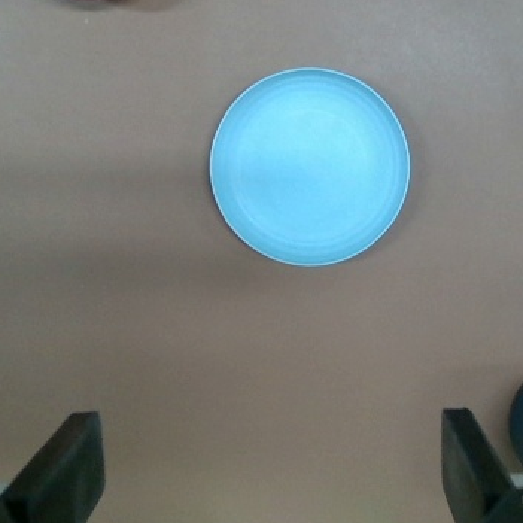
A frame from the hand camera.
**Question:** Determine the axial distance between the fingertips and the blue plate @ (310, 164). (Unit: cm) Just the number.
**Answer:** 44.0

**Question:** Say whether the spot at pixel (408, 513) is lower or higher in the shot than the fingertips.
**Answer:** lower

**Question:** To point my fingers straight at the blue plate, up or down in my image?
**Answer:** up

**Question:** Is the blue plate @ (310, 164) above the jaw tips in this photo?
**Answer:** yes

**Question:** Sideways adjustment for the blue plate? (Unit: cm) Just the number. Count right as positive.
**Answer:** +1.3

